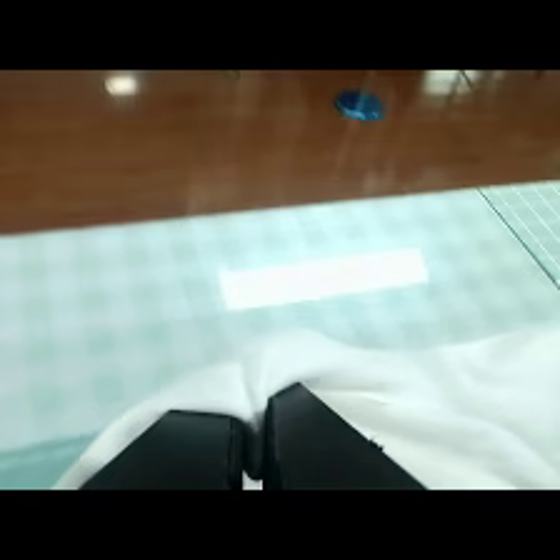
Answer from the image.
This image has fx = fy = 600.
(1) What distance separates the spot at pixel (321, 246) from the camera?
Solution: Around 102.7 centimetres
(2) Tell me how far into the scene the spot at pixel (318, 258) sits, measured from the camera.
Solution: Around 100.6 centimetres
(3) the depth at the spot at pixel (541, 268)?
Solution: Around 107.1 centimetres
(4) At what distance from the camera does the spot at pixel (491, 303) appear?
Solution: Around 99.5 centimetres
(5) Tell me how far into the scene the spot at pixel (503, 213) sits, measured from the camera.
Solution: Around 116.2 centimetres
